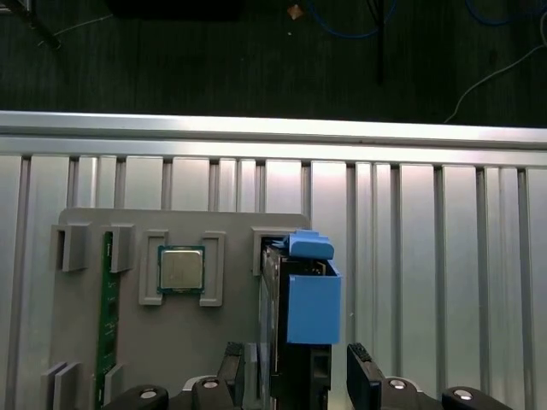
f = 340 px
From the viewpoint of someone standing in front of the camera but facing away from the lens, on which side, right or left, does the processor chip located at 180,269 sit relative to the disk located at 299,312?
left
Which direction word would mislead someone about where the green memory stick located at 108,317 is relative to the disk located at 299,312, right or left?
right
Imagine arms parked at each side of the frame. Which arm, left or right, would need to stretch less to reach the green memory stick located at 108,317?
left
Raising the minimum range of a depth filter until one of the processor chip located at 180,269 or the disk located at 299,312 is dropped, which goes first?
the disk
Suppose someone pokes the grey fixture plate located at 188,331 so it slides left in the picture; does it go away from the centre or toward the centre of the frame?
away from the centre
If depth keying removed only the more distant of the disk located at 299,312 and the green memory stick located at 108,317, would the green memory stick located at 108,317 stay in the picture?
no
